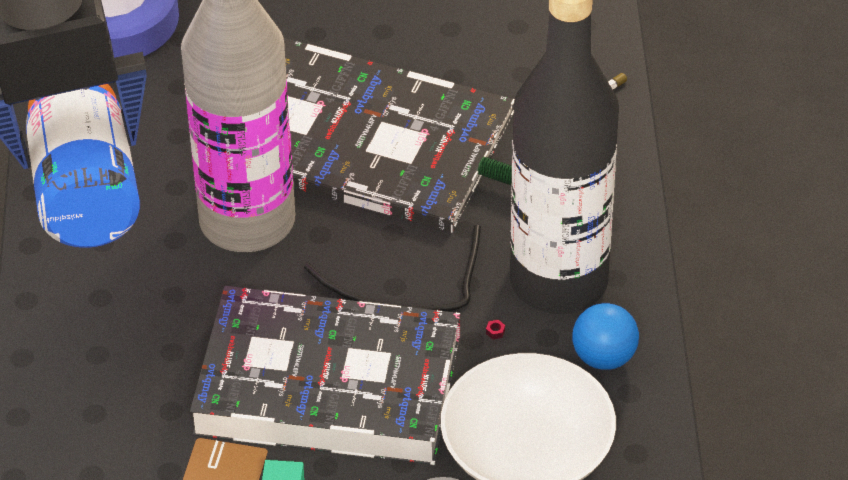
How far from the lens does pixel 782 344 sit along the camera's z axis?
9.405 ft

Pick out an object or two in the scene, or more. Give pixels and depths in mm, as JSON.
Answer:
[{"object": "bottle", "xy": [563, 170], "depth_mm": 1978}, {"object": "nut", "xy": [493, 326], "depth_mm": 2085}]

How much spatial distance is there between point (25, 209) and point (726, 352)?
0.942 m

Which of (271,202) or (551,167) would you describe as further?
(271,202)

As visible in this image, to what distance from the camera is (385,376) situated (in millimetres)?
2021

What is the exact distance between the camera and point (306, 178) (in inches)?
85.62

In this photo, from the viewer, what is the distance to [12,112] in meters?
1.924

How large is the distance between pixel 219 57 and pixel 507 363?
1.010 feet

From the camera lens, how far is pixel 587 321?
2.032 meters

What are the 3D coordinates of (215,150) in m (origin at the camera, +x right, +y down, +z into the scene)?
(-0.156, -0.067, 2.061)

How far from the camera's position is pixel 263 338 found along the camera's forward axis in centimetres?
204.6

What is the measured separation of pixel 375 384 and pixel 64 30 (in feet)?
1.166

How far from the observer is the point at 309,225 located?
2159 millimetres

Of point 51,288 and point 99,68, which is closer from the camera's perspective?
point 99,68

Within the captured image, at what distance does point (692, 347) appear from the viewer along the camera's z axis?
2865 mm

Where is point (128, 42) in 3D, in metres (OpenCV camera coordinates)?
(-0.243, -0.162, 2.264)

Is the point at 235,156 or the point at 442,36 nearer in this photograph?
the point at 235,156

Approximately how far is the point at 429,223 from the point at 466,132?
3.72 inches
